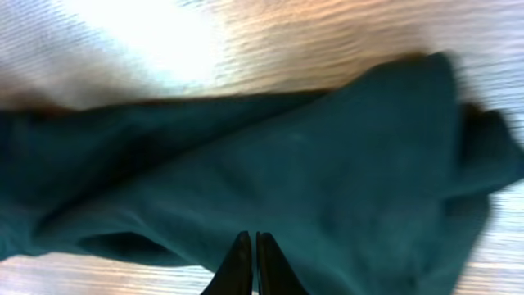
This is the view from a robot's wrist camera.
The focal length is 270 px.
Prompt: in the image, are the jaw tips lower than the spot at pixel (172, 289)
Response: No.

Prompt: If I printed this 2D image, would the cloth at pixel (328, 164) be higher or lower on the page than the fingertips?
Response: The cloth at pixel (328, 164) is higher in the 2D image.

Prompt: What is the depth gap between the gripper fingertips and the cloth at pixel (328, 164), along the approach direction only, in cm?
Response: The cloth at pixel (328, 164): 4.9cm.

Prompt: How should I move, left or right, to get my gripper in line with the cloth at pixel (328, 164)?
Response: Right for the cloth at pixel (328, 164).

